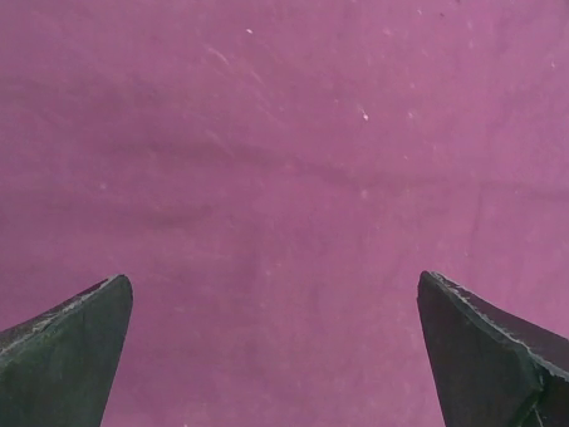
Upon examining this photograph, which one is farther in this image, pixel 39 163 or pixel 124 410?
pixel 124 410

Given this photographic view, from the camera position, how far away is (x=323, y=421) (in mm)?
298

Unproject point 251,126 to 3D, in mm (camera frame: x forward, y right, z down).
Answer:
(272, -18, -49)

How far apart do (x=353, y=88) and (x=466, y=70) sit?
85mm

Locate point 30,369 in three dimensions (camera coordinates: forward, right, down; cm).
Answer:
(9.4, -4.7, 2.9)

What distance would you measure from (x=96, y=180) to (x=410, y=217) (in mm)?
185

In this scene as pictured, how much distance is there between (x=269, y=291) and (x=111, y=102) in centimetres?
13.3

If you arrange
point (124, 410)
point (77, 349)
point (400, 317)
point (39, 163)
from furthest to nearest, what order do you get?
point (400, 317) → point (124, 410) → point (39, 163) → point (77, 349)

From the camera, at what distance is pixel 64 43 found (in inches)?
9.44

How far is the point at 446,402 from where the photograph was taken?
0.121 meters

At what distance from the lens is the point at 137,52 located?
25.1 cm

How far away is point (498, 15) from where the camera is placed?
0.320 metres

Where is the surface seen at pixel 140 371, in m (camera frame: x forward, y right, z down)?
(0.262, -0.076, 0.083)

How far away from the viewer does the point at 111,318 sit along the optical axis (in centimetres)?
13.4

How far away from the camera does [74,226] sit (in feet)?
0.811

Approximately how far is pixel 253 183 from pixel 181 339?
93 millimetres

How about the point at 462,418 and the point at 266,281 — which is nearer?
the point at 462,418

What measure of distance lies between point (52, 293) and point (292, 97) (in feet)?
0.533

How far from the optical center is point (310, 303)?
0.953ft

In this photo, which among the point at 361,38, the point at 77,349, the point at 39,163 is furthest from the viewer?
the point at 361,38

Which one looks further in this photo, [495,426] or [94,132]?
[94,132]

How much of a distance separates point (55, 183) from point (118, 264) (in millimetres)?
50

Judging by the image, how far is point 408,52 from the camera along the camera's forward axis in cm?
30.1
